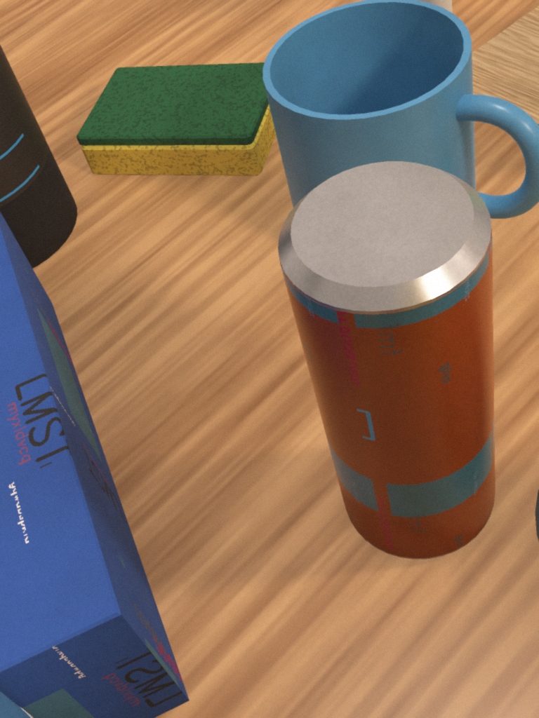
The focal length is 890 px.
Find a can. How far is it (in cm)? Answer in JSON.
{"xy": [400, 348], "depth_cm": 21.5}
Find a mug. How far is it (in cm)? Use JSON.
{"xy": [383, 75], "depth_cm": 40.5}
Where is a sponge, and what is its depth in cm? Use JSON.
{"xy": [180, 121], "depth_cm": 45.3}
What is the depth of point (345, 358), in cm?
22.3
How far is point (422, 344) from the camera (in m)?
0.21
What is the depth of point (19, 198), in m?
0.42
